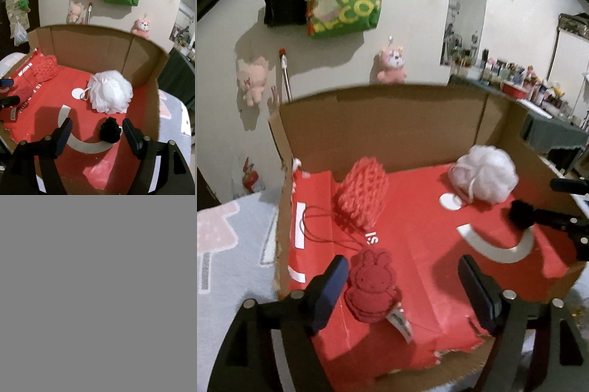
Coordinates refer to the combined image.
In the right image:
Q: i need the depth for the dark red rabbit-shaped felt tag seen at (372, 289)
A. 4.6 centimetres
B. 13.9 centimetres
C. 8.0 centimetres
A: B.
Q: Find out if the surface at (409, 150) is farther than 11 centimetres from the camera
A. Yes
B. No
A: A.
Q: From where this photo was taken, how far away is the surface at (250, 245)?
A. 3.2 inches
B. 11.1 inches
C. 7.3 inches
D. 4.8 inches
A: C.
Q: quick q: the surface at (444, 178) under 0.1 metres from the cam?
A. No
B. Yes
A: A.
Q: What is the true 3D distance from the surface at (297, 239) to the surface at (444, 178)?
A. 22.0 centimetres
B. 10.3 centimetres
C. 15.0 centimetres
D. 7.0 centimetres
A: A.
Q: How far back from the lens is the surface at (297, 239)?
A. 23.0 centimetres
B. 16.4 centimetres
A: B.
